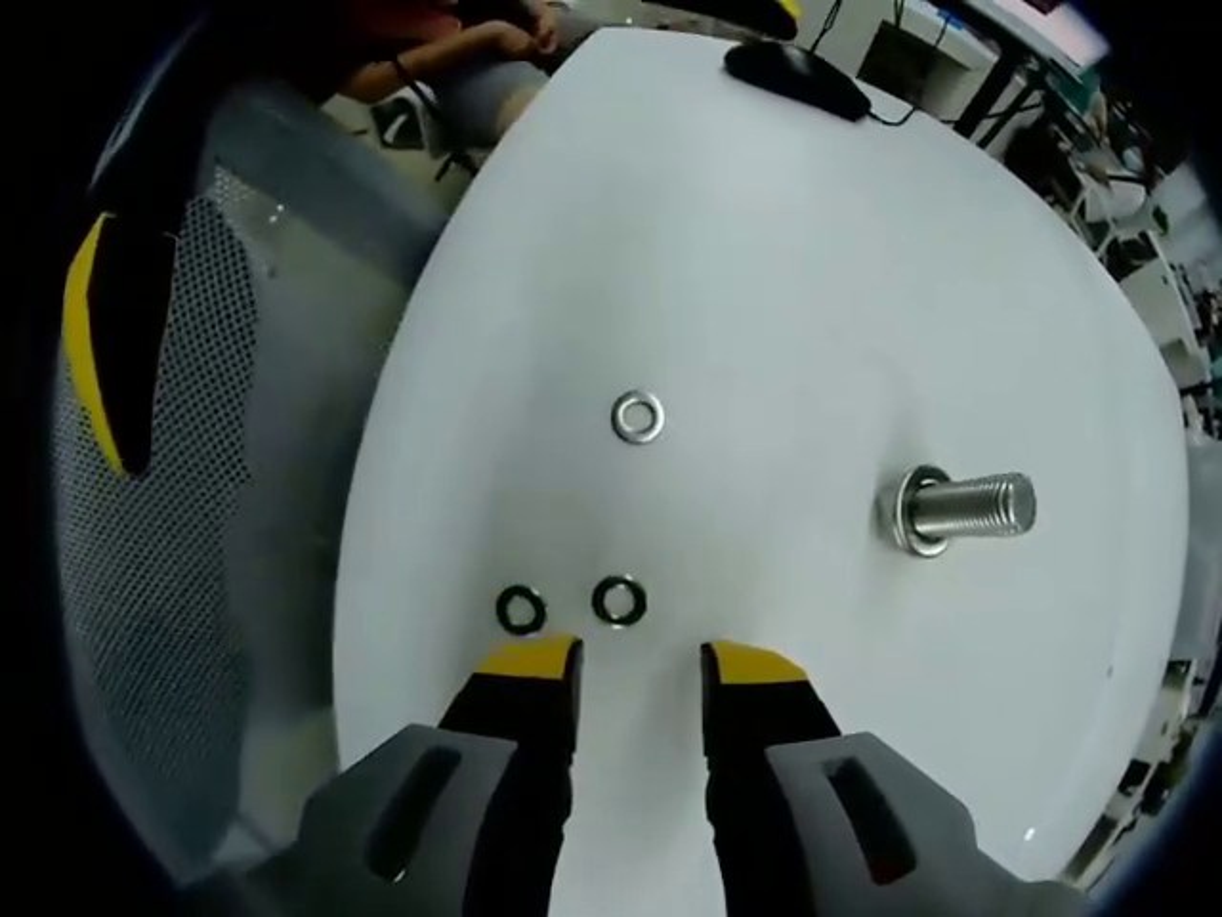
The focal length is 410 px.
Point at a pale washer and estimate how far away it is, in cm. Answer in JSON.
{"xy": [625, 419], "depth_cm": 14.7}
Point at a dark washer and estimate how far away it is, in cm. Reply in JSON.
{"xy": [506, 612], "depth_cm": 13.8}
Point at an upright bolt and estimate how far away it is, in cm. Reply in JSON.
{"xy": [955, 509], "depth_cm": 10.0}
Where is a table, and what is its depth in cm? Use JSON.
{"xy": [802, 308], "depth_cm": 15.2}
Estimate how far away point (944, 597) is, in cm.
13.4
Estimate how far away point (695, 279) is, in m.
0.155
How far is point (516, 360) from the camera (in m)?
0.151
